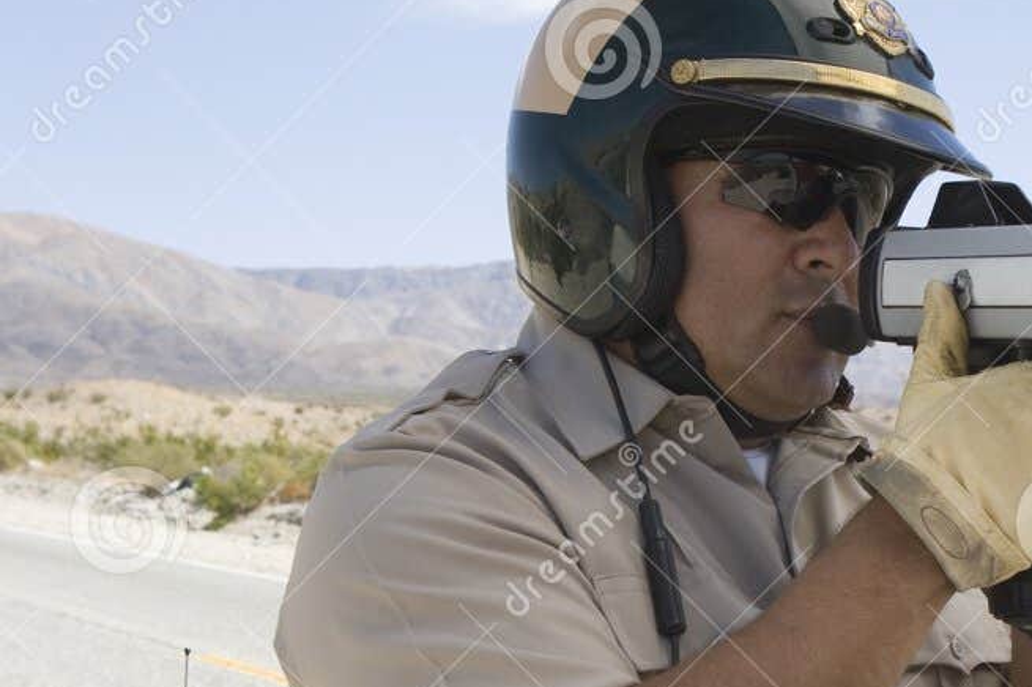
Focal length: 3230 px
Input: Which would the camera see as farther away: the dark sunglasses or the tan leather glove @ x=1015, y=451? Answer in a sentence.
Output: I'd go with the dark sunglasses.
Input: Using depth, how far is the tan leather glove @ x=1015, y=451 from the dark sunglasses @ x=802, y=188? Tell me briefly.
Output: approx 0.39 m
